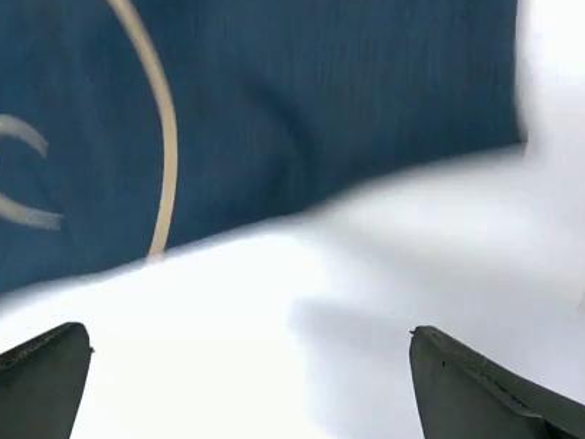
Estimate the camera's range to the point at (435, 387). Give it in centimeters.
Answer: 12.7
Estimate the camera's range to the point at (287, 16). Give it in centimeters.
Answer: 19.6
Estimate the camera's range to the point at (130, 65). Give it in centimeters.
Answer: 21.2
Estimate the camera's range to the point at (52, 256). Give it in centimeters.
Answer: 23.4
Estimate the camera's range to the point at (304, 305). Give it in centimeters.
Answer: 21.7
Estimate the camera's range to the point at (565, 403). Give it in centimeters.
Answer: 9.2
